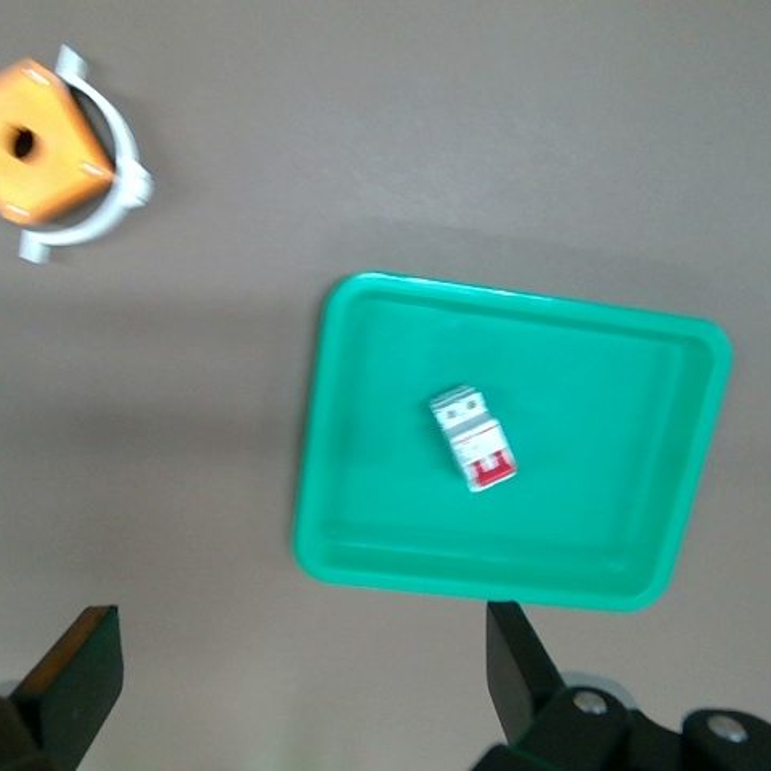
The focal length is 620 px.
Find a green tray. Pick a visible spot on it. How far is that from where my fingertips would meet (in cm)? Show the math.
Where the fingertips would meet: pixel (303, 614), depth ~ 16.4 cm
Green tray: pixel (603, 394), depth ~ 52.1 cm
Forward = object depth - fingertip depth = 52.1 - 16.4 = 35.7 cm
Right of the fingertips ~ 22.8 cm
Down from the fingertips ~ -5.4 cm
Straight-line distance = sqrt(forward**2 + right**2 + down**2) = sqrt(35.7**2 + 22.8**2 + (-5.4)**2) = 42.7 cm
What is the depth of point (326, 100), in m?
0.46
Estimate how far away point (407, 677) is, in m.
0.58
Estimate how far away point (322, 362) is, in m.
0.49
